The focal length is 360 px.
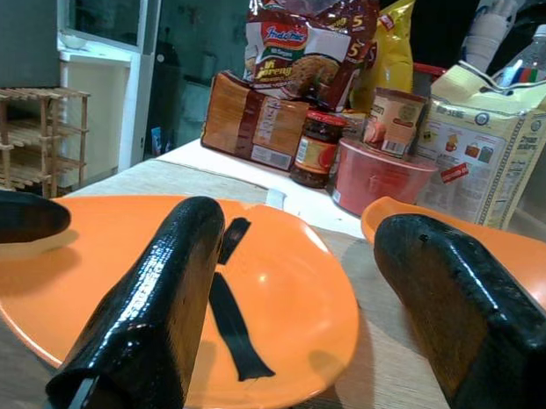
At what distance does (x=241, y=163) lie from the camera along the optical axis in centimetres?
58.5

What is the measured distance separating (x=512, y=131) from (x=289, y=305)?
15.52 inches

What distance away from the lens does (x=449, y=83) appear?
1.755ft

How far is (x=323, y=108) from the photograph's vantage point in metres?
0.566

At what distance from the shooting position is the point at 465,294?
6.5 centimetres

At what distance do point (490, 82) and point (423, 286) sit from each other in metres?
0.567

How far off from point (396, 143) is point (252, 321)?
13.49 inches

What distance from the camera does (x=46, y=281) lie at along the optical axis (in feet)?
0.673

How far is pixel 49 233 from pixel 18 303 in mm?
62

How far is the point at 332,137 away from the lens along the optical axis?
0.529 meters

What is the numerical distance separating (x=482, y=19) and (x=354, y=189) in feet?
1.562

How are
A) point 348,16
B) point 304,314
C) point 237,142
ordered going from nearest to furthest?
point 304,314 < point 348,16 < point 237,142

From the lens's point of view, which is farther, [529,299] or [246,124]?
[246,124]

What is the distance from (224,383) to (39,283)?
0.122 m

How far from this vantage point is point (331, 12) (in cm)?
53.9

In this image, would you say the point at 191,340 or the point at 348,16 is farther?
the point at 348,16

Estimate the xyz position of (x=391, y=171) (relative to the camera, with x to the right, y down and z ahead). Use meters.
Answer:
(0.148, -0.040, 0.434)

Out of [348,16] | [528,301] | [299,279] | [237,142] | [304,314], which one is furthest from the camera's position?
[237,142]

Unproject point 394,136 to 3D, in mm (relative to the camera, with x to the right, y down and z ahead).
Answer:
(162, -90, 465)

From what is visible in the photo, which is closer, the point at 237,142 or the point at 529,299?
the point at 529,299

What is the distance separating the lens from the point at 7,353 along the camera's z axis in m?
0.185

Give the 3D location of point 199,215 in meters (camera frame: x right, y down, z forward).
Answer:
(-0.018, 0.003, 0.089)

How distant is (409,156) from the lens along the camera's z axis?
0.497 m
